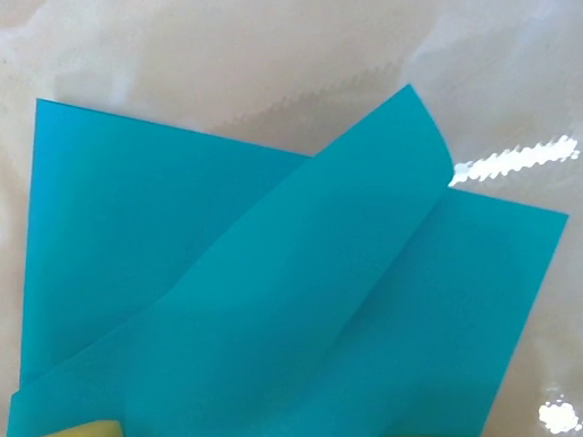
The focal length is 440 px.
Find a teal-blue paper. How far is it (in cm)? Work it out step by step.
Pixel: (229, 330)
Opposite edges: (25, 313), (527, 313)
Size in the image = 527 - 25 = 502 px
True size ≈ 9.1 cm
Distance from the camera = focal length × true size / size in the image = 440 × 9.1 / 502 = 8.0 cm
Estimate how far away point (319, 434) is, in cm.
8.3
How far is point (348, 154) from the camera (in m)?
0.069
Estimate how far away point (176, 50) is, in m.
0.069
